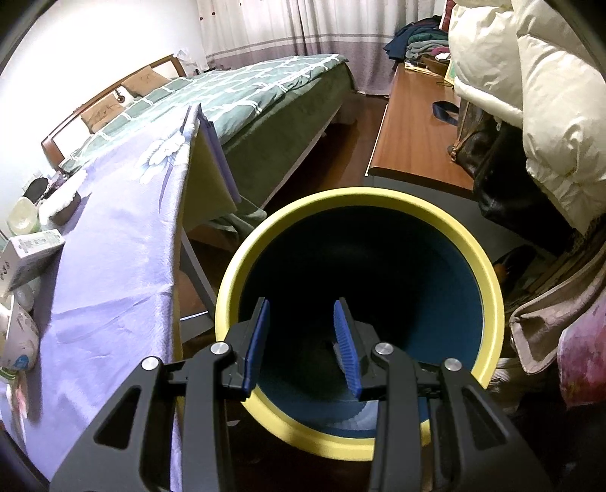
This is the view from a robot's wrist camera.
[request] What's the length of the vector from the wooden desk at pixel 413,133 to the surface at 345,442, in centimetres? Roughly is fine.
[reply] ~66 cm
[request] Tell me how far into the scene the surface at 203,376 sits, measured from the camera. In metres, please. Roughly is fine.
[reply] ~0.06 m
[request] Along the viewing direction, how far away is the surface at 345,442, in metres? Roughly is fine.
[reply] ~0.10 m
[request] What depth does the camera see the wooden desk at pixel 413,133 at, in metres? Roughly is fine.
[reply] ~0.52 m
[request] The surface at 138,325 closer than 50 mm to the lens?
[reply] no
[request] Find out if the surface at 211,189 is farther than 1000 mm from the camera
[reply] no
